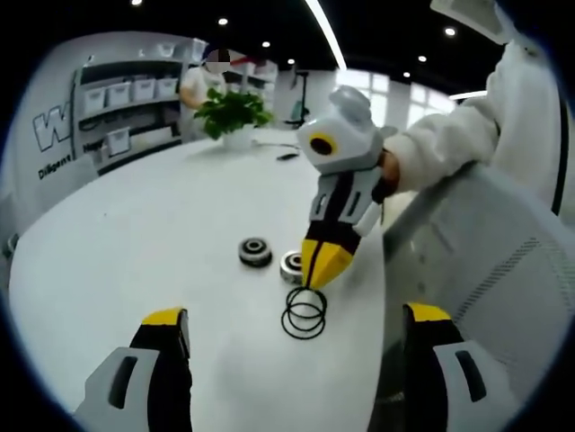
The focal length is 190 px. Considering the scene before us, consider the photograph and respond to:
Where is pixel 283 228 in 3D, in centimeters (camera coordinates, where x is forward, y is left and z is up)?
(31.0, 1.5, -1.2)

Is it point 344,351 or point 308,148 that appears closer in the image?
point 344,351

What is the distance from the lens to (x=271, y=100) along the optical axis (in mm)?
3949

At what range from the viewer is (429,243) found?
8.91 inches

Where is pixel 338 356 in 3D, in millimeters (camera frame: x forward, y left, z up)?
(139, -42, -124)

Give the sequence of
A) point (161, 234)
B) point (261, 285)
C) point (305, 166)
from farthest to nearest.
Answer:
point (305, 166) → point (161, 234) → point (261, 285)

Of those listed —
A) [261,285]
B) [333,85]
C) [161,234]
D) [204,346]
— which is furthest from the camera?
[333,85]

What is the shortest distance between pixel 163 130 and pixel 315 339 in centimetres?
274.9

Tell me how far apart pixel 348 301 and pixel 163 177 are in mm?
620

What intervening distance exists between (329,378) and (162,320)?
0.138 m

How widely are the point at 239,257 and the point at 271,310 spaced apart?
8.1 cm

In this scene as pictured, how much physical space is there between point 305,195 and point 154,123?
9.184 feet

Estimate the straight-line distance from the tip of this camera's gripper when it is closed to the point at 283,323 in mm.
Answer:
68

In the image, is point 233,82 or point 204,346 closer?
point 204,346

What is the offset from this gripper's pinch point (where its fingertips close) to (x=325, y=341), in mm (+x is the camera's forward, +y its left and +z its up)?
(38, -28, -55)

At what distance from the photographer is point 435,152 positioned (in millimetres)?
208

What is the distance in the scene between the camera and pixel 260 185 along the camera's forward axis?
0.458 m

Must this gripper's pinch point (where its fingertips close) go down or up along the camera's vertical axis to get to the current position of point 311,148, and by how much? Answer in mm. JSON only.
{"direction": "up", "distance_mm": 131}

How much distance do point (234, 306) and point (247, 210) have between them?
0.205m

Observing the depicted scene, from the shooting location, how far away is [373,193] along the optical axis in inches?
6.43

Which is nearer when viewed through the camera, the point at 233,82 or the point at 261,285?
the point at 261,285

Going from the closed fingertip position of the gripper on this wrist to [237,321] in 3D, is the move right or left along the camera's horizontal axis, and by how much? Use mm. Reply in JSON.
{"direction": "left", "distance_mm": 58}

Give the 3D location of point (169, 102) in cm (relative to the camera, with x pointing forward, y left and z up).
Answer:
(189.7, 174.9, 168.7)

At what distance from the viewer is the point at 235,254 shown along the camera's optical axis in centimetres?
24.9

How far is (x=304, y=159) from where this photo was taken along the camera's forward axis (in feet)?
2.328

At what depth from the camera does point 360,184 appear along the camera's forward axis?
0.576ft

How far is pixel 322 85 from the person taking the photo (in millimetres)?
4163
